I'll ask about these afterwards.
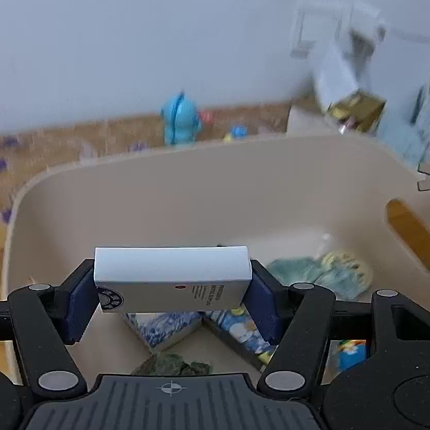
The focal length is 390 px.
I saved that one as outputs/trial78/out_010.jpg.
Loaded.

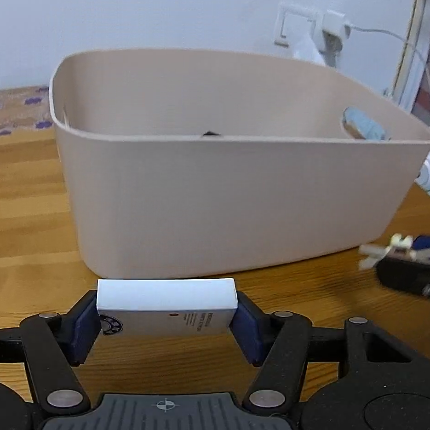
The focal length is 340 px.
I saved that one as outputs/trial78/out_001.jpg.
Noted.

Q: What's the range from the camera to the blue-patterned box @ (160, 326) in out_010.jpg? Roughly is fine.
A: From where the picture was taken, the blue-patterned box @ (160, 326) in out_010.jpg is about 265 millimetres away.
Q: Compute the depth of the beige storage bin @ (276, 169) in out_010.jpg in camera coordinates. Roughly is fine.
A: The z-distance from the camera to the beige storage bin @ (276, 169) in out_010.jpg is 311 millimetres.
